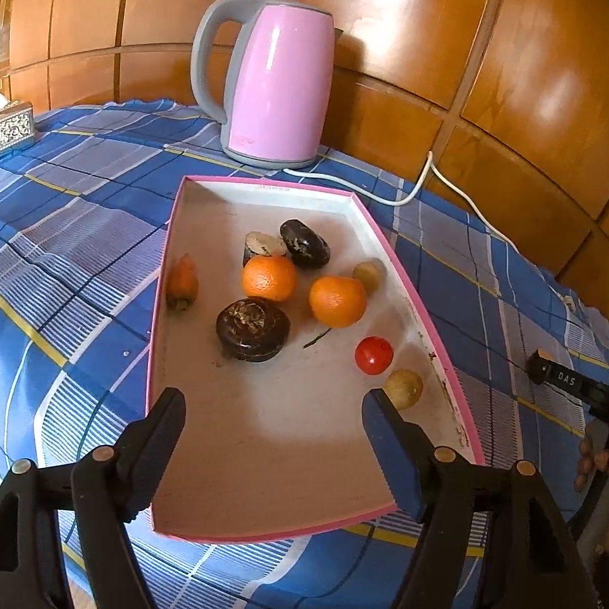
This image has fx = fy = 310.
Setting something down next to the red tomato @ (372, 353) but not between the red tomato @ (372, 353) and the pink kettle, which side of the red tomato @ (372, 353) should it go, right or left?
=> Right.
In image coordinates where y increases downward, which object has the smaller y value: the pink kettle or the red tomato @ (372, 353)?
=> The pink kettle.
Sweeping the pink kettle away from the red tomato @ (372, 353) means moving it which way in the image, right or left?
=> Left.
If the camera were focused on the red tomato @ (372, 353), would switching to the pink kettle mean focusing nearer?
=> No.
